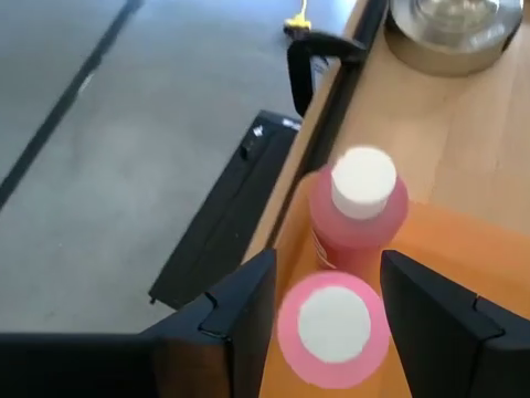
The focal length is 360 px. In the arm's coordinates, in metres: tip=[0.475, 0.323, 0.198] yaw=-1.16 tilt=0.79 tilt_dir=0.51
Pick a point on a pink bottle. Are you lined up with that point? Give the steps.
Pink bottle: at (332, 327)
Going straight down, the gripper lands at: (329, 286)
Gap right in the image: about 0.001 m
Gap up in the image: about -0.015 m
Image right, in the arm's axes = (cos(yaw), sin(yaw)) = (cos(-1.16), sin(-1.16)) = (0.399, -0.917)
Image up, in the arm's axes = (-sin(yaw), cos(yaw)) = (0.917, 0.399)
Move = gap right * image right + gap up * image up = 0.001 * (0.399, -0.917) + (-0.015) * (0.917, 0.399) = (-0.013, -0.007) m
Target = tip + move = (0.475, 0.323) + (-0.013, -0.007) = (0.462, 0.316) m
Length of the move = sqrt((-0.013)^2 + (-0.007)^2) = 0.015 m
Lined up (within 0.02 m)? 0.015 < 0.02, so yes
